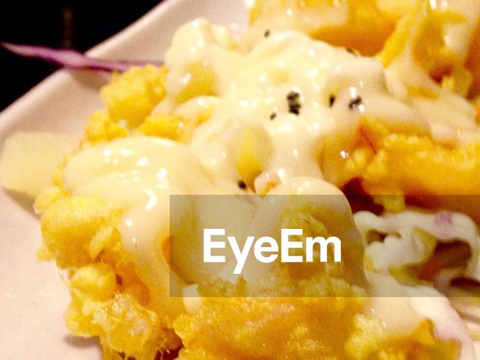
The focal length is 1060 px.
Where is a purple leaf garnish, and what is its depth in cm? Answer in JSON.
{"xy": [74, 57], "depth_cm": 26.2}
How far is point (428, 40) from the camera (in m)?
0.236
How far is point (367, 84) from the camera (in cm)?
21.5
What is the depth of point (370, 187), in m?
0.215
